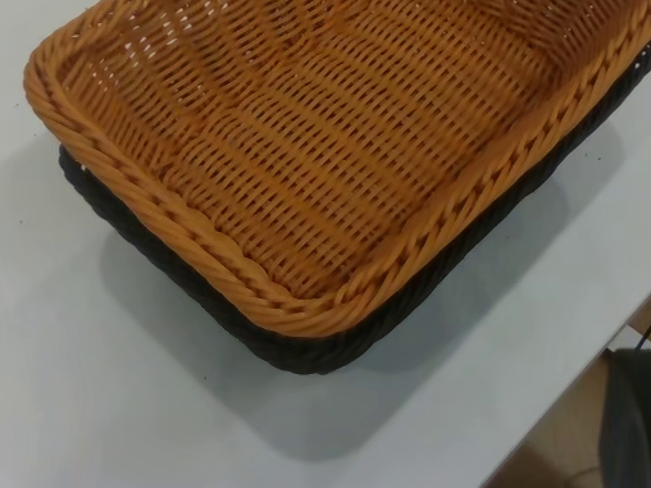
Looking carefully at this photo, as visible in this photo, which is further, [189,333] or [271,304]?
[189,333]

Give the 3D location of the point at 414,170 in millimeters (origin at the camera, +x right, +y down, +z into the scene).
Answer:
(51, -42, 447)

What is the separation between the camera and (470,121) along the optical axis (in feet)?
1.527

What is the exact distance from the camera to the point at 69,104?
1.156 feet

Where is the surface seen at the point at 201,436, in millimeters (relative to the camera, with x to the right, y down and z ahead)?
(-66, 103, 427)

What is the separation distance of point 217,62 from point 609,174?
260 mm

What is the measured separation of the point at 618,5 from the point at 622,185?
0.121 metres

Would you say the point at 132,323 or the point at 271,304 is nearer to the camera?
the point at 271,304

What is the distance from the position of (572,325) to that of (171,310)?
23.4cm

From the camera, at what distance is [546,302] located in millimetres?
460

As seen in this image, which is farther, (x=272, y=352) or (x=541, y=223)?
(x=541, y=223)

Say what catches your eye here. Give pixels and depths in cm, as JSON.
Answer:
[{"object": "brown basket", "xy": [346, 118], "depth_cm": 46.3}]

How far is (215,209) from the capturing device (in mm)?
429

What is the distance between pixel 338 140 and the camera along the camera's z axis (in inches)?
17.89

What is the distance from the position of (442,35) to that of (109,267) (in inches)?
9.97

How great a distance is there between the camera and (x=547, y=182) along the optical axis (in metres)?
0.506

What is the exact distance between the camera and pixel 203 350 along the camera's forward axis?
0.455 meters

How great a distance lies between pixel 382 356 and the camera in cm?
44.6
